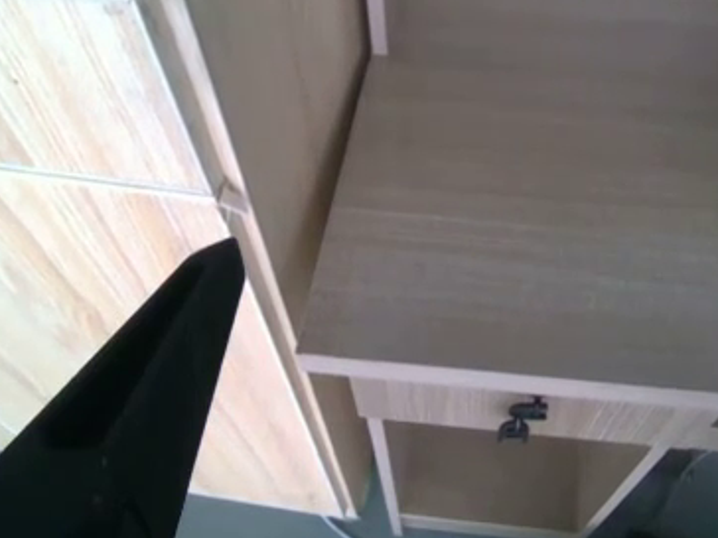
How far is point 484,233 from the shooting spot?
19.83 inches

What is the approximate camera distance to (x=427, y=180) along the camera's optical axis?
21.25 inches

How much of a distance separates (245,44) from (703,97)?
0.431m

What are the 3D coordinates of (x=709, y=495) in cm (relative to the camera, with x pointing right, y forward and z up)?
(58.7, 103.2, -38.0)

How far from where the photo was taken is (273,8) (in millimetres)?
415

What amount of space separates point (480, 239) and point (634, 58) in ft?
0.911

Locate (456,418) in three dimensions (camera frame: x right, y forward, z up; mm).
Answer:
(85, 548, -127)

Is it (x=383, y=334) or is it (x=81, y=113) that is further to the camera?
(x=383, y=334)

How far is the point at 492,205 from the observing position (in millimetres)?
519

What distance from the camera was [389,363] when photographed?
446mm

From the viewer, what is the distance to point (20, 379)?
0.754 metres

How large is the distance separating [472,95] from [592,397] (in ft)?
0.984

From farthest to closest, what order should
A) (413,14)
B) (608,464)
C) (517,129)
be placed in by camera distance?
(608,464) → (413,14) → (517,129)

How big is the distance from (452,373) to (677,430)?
8.53 inches

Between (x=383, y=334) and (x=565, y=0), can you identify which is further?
(x=565, y=0)

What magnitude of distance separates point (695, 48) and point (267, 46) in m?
0.446

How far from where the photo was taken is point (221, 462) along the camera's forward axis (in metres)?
0.882

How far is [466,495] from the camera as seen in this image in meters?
0.962

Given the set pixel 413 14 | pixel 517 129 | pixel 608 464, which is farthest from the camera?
pixel 608 464

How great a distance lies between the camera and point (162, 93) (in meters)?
0.335

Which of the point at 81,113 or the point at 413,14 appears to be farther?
the point at 413,14

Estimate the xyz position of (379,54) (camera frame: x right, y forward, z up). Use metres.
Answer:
(0.023, 0.635, 0.204)
